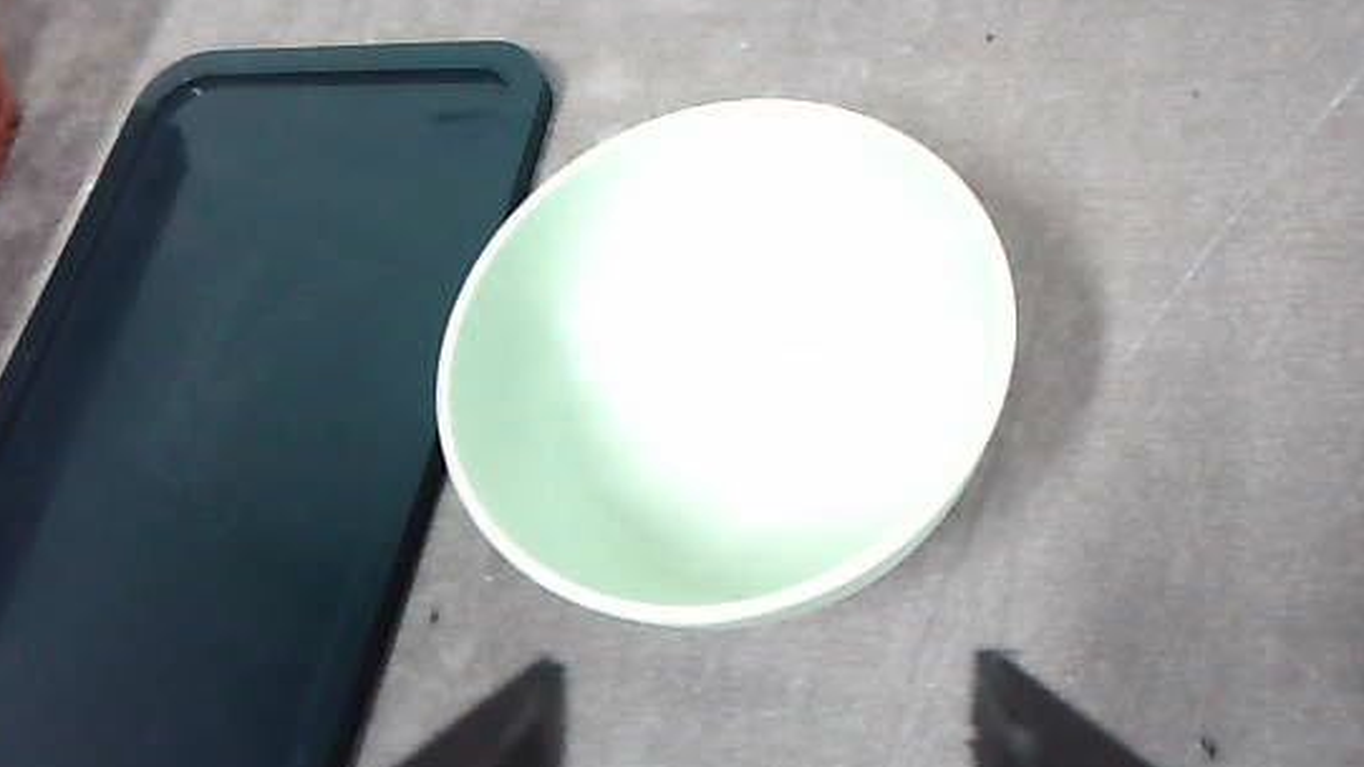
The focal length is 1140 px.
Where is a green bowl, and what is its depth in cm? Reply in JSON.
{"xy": [729, 359], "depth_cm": 32.7}
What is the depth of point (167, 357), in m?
0.363
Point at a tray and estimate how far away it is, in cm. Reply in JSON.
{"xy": [165, 473], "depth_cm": 34.2}
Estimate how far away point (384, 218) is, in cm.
37.1
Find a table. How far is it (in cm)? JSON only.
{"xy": [1246, 195], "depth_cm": 31.1}
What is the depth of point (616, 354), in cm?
32.9
